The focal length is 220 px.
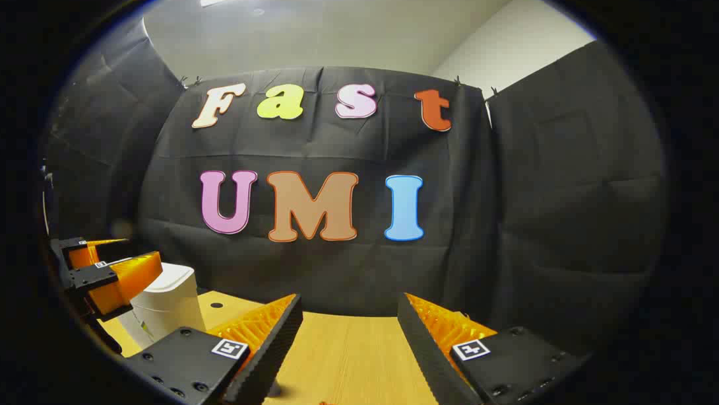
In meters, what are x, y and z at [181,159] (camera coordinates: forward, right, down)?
(0.655, -0.720, -0.220)

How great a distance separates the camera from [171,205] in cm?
62.6

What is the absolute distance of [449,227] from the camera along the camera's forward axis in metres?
0.68

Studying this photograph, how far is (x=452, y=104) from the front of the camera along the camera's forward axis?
2.381ft

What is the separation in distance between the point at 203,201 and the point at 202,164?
0.554 ft

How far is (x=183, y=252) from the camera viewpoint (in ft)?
2.03

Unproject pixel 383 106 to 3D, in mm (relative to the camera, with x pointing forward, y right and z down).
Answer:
(712, 91, -394)

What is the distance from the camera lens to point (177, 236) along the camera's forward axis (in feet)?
2.02

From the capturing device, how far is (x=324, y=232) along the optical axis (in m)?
0.67

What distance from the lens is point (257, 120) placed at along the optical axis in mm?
696

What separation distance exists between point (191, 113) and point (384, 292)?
114.3 centimetres

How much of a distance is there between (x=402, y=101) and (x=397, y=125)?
123 millimetres

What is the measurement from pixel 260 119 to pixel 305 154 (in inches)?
9.97

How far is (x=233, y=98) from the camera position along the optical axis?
69.7 cm

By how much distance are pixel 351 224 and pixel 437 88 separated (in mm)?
698

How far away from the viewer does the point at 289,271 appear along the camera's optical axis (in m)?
0.66

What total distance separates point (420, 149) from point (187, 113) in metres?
1.00

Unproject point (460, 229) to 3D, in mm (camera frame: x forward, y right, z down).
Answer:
(685, 346, 98)
